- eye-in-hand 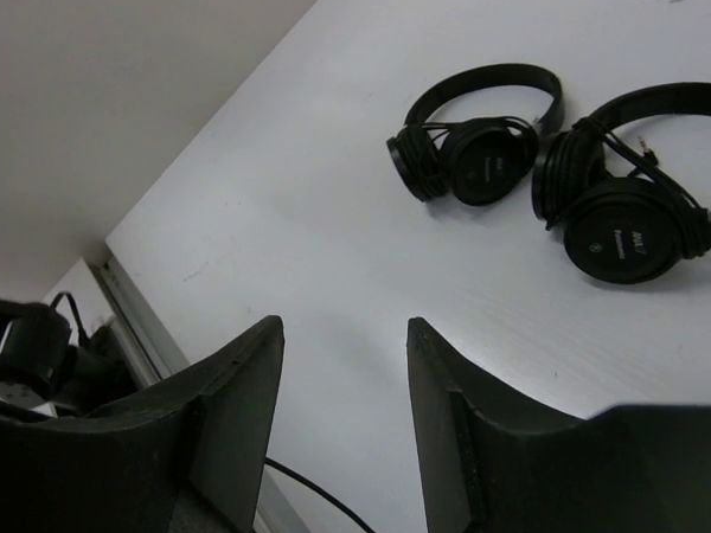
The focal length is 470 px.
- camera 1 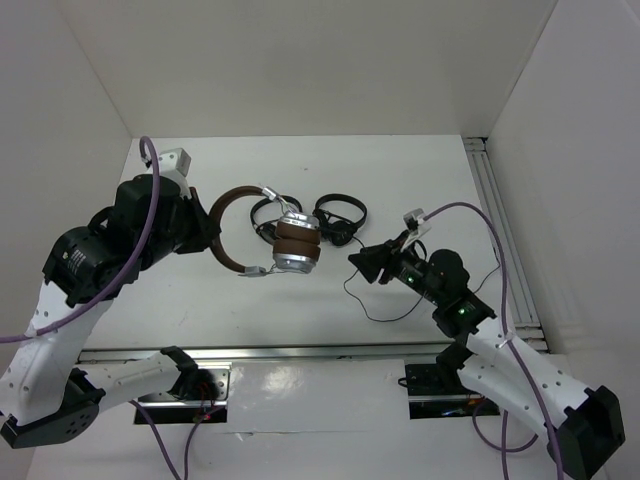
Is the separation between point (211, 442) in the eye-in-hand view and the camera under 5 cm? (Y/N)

N

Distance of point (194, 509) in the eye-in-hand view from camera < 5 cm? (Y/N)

N

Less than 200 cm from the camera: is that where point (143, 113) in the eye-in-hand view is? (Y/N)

Y

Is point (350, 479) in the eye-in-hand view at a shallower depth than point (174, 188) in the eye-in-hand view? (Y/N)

Y

